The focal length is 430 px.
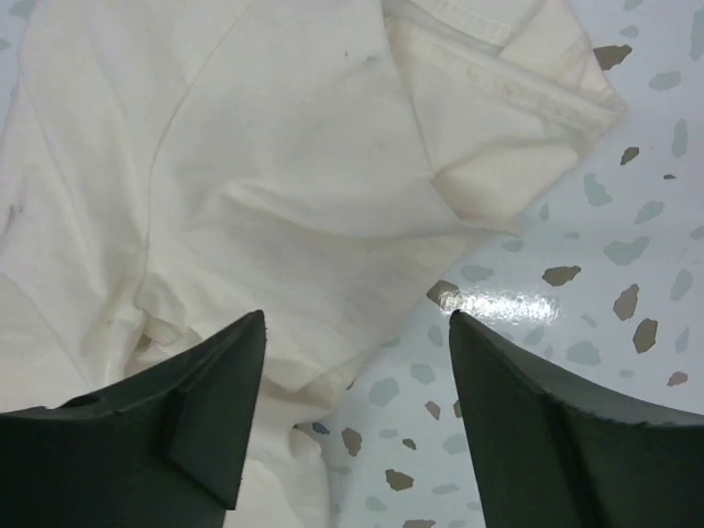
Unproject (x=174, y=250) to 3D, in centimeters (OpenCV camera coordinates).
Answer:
(-10.4, -1.2, 24.1)

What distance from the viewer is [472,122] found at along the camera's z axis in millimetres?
212

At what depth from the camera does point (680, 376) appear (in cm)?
24.2

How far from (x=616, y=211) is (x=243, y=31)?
8.12 inches

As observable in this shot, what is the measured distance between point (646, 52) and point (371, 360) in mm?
206

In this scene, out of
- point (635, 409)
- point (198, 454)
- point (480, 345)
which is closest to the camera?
point (635, 409)

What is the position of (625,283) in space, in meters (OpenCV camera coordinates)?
(0.141, 0.007, 0.229)

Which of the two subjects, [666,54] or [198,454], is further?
[666,54]

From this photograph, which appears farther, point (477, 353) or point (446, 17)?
point (446, 17)

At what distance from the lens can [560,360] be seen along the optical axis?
244 mm

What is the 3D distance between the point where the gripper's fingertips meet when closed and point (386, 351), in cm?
10.5

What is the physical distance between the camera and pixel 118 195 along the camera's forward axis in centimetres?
23.4

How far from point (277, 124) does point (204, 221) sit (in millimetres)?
66

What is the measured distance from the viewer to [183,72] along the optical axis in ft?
0.703

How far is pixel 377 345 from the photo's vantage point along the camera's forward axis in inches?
9.79

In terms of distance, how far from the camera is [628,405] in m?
0.071

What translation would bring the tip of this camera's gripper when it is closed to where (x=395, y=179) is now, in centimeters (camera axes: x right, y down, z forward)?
(1.9, -6.5, 7.3)

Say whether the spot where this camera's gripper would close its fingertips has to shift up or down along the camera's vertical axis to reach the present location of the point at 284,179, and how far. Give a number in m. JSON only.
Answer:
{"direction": "up", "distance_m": 0.065}

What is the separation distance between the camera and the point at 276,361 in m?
0.255

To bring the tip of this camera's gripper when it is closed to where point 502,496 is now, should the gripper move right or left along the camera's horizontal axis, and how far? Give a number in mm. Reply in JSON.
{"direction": "right", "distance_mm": 33}

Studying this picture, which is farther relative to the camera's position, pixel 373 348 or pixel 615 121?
pixel 373 348

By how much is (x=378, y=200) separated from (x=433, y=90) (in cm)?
6.0

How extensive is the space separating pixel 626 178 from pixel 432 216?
0.098 meters

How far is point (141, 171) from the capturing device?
229 mm

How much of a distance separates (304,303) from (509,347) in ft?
0.498

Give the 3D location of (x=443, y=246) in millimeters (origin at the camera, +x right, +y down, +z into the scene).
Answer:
(44, -13, 230)

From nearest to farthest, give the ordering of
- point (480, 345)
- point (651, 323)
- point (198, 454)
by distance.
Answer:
point (198, 454)
point (480, 345)
point (651, 323)
